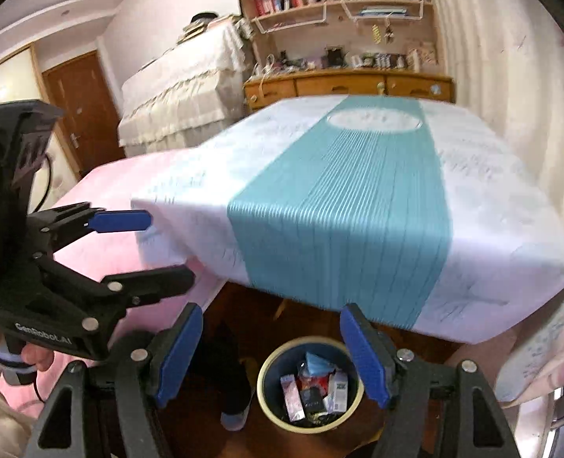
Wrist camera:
[request] Give a pixel on the bin, and its distance along the optical axis in centimetres.
[reply] (269, 369), 50.3 cm
